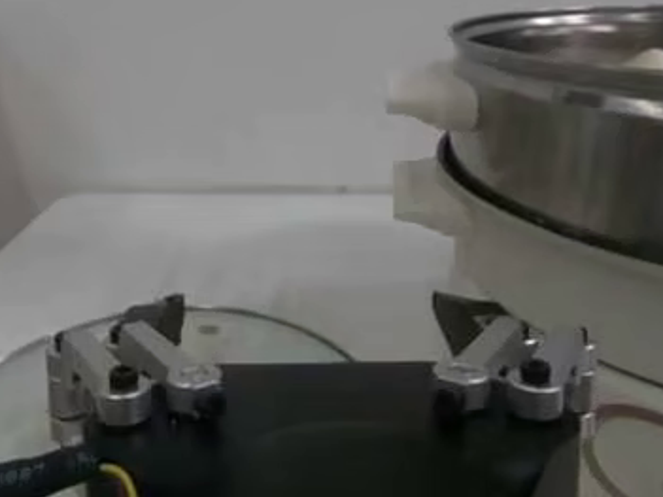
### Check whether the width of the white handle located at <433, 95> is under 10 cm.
Yes

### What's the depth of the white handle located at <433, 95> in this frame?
Roughly 12.4 in.

